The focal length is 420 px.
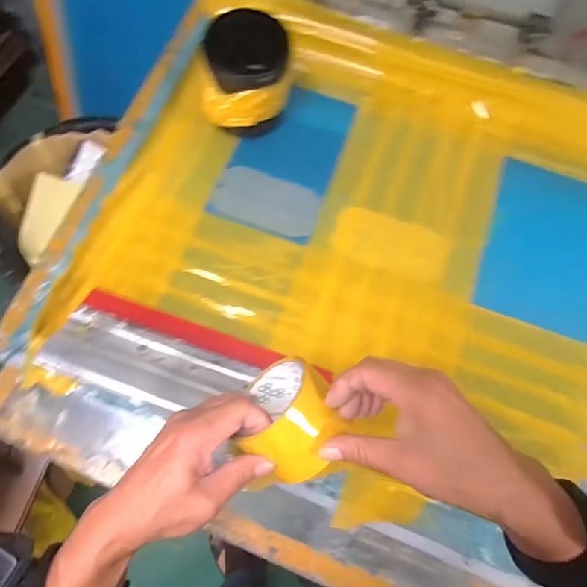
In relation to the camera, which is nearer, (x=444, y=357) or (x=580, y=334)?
(x=444, y=357)

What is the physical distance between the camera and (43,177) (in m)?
1.024

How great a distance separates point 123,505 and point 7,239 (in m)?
0.960

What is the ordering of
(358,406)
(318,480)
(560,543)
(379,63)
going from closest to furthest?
(560,543)
(358,406)
(318,480)
(379,63)

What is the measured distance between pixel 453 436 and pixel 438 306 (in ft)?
1.083

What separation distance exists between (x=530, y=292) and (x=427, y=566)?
439mm

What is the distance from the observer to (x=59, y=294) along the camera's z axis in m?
0.526

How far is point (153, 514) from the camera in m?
0.263

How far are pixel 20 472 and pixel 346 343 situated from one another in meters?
0.703

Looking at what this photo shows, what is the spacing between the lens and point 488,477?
27.5 centimetres

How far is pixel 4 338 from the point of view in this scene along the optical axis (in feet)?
1.604

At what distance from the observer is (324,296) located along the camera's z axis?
58.7 cm

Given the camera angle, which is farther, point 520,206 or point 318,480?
point 520,206

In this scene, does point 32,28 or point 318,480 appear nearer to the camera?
point 318,480

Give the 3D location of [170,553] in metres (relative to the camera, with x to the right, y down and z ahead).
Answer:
(-0.361, 0.760, 1.146)

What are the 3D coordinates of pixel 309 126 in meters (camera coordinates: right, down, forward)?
(0.019, -0.258, 0.692)

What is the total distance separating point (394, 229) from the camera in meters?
0.628

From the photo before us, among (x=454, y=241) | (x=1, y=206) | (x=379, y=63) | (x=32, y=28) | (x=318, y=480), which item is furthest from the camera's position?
(x=32, y=28)

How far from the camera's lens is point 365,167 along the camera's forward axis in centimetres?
67.9

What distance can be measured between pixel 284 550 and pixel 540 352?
41.1 cm

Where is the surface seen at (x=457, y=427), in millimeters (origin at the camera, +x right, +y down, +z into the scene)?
(102, 86, 275)

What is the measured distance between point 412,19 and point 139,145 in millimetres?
457

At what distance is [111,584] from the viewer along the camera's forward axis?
27.0cm
